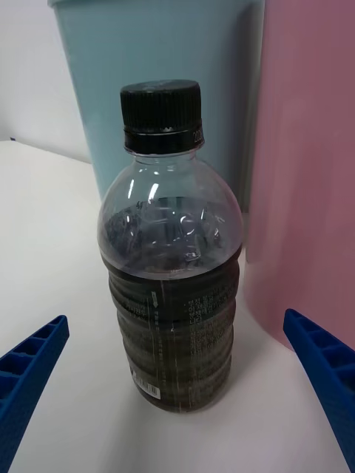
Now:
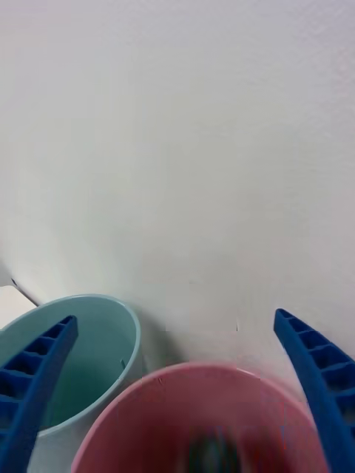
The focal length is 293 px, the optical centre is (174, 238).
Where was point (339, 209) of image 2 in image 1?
out of view
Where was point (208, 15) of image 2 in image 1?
out of view
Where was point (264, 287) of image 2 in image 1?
out of view
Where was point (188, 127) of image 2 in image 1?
out of view
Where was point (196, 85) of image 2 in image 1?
out of view
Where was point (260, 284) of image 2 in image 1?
out of view
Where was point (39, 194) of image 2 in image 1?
out of view
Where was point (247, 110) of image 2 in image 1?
out of view
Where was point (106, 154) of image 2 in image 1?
out of view
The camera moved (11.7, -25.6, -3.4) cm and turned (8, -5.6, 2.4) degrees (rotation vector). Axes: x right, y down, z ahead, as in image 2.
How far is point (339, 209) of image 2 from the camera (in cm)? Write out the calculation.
In image 1: out of view, so can't triangulate
Estimated depth: about 14.9 cm
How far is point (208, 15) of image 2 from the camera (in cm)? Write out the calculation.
In image 1: out of view, so can't triangulate
Estimated depth: about 15.3 cm
